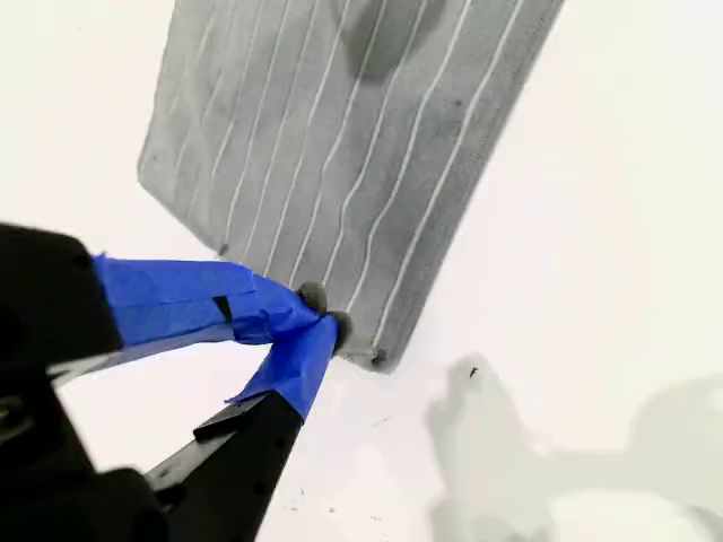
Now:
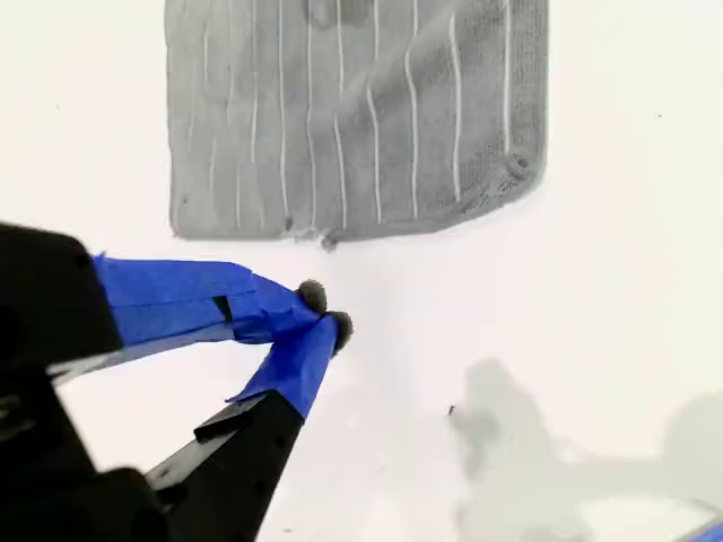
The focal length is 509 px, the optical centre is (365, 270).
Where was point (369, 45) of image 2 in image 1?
out of view
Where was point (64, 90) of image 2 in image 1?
out of view
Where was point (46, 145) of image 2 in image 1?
[73, 33]
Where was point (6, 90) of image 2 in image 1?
out of view
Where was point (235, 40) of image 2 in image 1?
out of view
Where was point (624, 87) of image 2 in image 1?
out of view
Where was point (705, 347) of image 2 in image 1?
out of view
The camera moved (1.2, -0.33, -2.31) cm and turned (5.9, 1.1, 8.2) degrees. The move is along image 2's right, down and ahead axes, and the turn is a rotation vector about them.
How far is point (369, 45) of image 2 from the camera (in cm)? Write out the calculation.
Same point in image 1: out of view, so can't triangulate
Depth by eye ≈ 27.2 cm
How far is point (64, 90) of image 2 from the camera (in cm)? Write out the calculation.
Same point in image 1: out of view, so can't triangulate
Depth by eye ≈ 47.5 cm
